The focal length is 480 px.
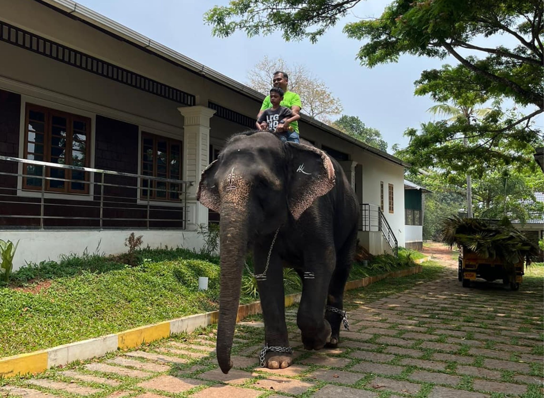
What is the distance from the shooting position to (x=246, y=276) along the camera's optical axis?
935 centimetres

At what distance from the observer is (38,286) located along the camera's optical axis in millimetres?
6520

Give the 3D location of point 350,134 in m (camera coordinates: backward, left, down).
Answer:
(-65.44, -10.77, -8.80)

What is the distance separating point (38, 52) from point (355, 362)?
273 inches

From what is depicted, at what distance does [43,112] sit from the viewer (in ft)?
33.0

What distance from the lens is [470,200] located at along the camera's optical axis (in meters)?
28.6

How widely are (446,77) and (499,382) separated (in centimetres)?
1011

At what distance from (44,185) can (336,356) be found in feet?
24.5

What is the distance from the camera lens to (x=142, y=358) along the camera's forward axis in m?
5.20

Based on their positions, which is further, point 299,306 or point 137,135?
point 137,135

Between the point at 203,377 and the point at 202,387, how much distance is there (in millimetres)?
284

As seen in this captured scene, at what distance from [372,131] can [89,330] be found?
228ft

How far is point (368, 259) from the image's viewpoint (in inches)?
587

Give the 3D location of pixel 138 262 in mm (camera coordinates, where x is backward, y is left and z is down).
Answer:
(-8320, 2338, 1115)

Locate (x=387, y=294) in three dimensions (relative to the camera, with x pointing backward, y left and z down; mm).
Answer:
(-10922, -2656, 2181)

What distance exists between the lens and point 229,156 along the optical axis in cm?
439

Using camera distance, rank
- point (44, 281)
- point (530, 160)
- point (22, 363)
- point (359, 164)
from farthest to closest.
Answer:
point (359, 164), point (530, 160), point (44, 281), point (22, 363)

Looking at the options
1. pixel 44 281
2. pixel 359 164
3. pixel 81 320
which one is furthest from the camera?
pixel 359 164

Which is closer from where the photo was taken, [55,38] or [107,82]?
[55,38]

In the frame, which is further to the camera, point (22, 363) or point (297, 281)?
point (297, 281)

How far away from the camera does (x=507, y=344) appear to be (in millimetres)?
6090

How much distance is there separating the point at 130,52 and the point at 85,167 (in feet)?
8.98

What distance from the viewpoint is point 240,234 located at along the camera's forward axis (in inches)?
155
